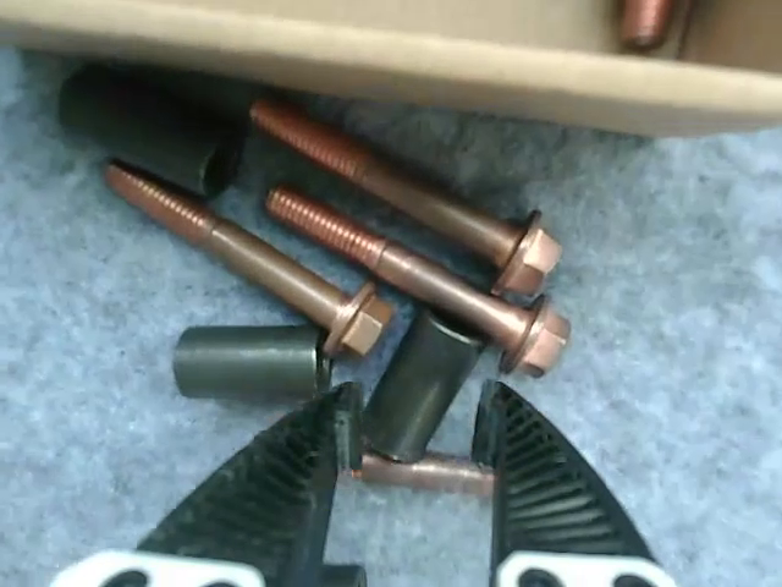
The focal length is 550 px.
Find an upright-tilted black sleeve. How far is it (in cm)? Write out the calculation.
Pixel: (422, 378)
Edges: (381, 454), (456, 321)
Apparent size = sqrt((456 - 381)^2 + (454 - 321)^2) = 153 px
True size ≈ 3.6 cm
Depth = focal length * true size / apparent size = 550 * 3.6 / 153 = 12.9 cm
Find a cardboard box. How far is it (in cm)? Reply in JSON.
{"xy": [368, 62], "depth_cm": 7.6}
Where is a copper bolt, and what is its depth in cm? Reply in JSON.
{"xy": [428, 472], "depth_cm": 13.4}
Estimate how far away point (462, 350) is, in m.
0.121
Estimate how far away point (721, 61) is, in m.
0.098
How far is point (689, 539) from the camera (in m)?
0.143
